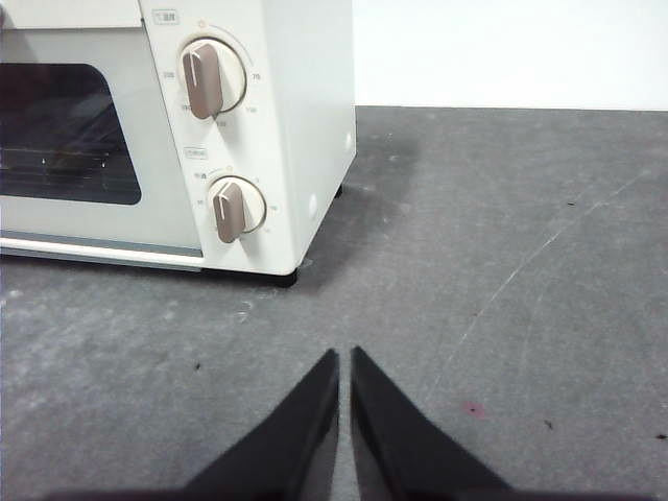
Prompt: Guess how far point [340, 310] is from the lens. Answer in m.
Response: 0.318m

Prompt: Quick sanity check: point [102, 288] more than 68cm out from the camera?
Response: no

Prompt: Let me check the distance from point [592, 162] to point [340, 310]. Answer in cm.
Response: 34.8cm

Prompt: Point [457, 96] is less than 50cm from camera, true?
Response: no

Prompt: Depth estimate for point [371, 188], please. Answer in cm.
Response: 47.2cm

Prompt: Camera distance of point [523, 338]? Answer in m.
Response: 0.289m

